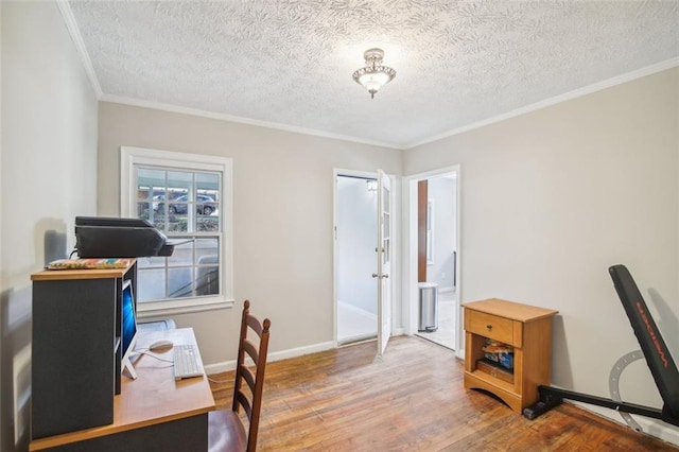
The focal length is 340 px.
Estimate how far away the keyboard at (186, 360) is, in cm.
166.4
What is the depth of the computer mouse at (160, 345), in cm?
195.8
